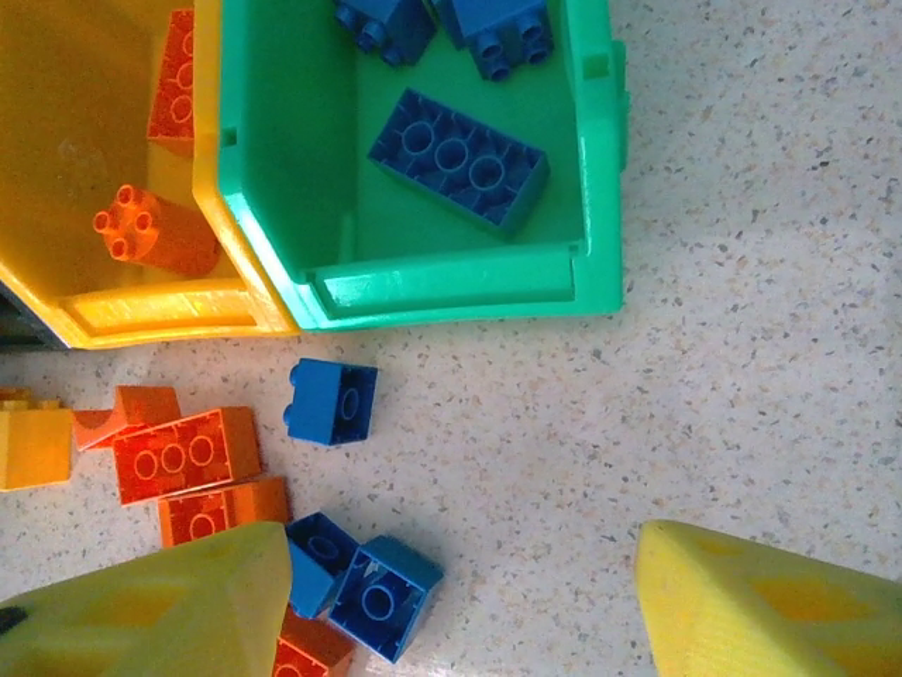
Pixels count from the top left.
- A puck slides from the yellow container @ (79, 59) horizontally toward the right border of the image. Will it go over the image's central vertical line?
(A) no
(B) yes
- B
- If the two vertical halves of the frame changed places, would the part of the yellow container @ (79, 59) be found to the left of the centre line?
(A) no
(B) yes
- A
